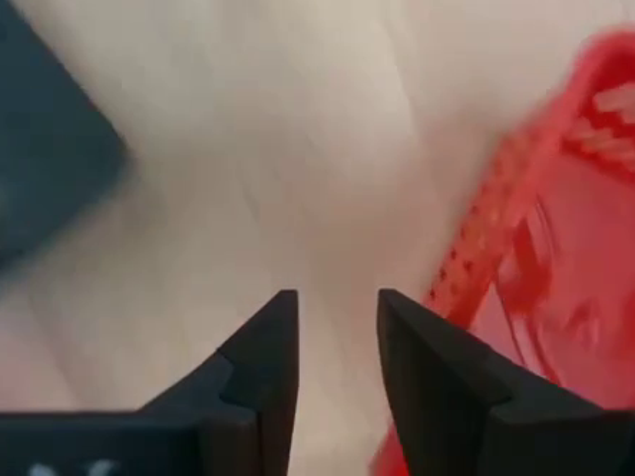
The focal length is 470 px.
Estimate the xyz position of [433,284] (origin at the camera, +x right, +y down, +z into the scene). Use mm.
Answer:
(39, 16, 158)

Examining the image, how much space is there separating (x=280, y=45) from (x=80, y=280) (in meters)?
0.101

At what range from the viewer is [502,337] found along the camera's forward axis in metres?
0.163

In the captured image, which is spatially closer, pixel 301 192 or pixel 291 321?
pixel 291 321

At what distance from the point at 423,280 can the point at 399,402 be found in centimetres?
7.0

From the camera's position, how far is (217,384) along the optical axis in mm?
61

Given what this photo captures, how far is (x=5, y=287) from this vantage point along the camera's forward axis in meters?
0.152

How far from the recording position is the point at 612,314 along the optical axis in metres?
0.163

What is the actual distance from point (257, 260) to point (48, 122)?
8.0 centimetres

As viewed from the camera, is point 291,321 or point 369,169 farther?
point 369,169

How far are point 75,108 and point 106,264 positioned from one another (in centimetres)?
5.1

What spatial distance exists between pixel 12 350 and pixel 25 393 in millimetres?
16

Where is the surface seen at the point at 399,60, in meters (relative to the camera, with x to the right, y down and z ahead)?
(0.026, -0.055, 0.145)

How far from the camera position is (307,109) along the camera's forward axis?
0.480ft

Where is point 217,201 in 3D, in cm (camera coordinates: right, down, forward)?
(-3.3, -1.2, 15.0)

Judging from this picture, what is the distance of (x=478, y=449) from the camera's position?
0.061m

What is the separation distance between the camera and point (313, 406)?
6.48 inches

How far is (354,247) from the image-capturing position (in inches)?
6.09

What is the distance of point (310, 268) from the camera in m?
0.156

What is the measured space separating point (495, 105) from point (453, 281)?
0.059 m
